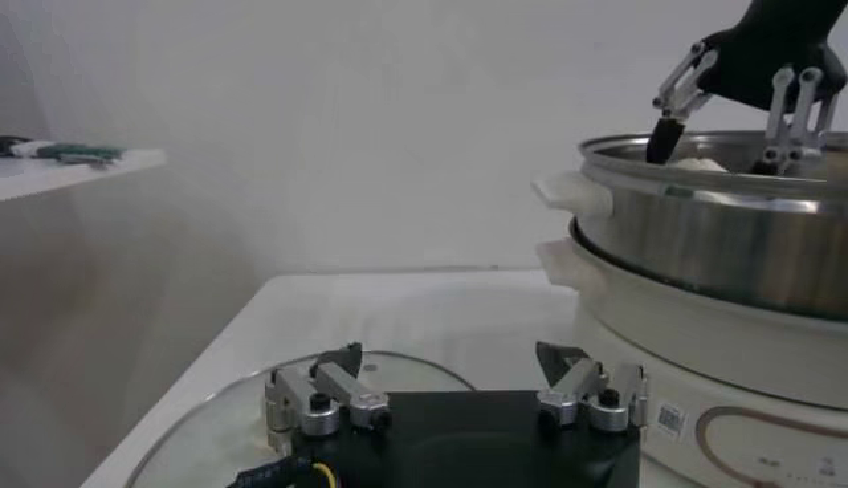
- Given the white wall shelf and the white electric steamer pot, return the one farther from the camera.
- The white wall shelf
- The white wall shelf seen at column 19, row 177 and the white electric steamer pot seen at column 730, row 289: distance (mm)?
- Approximately 537 mm
